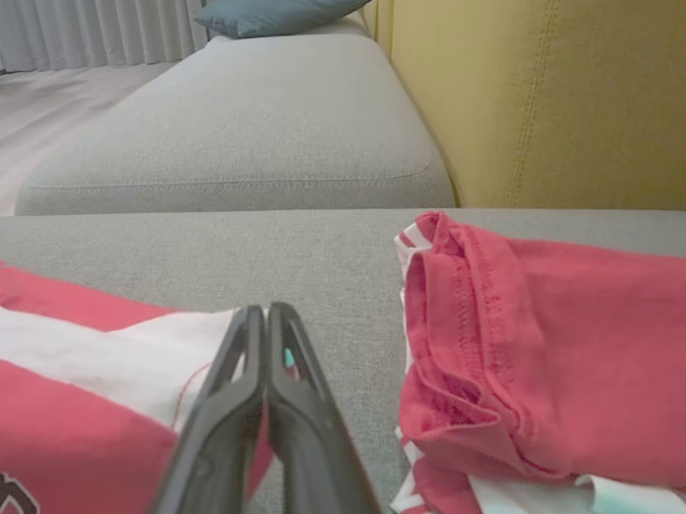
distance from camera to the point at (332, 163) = 57.1 centimetres
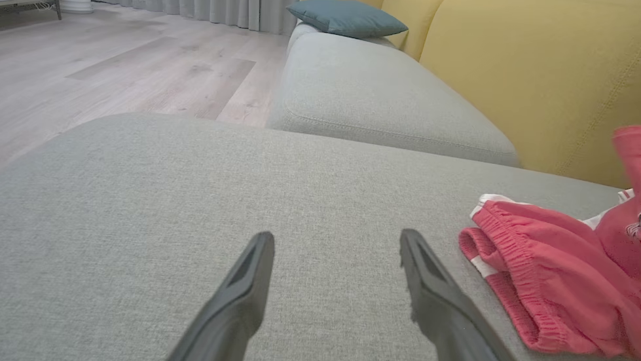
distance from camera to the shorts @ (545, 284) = 20.3 centimetres
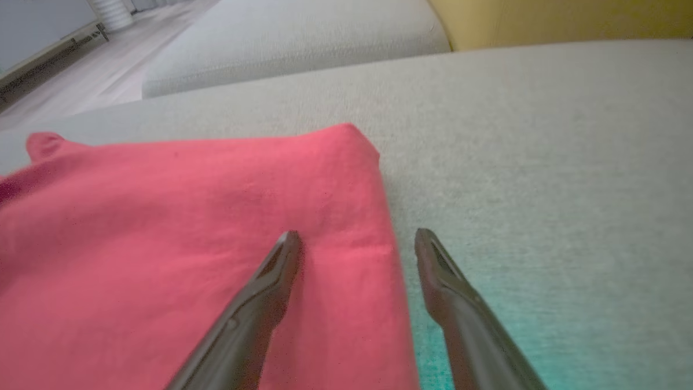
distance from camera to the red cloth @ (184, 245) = 10.0 centimetres
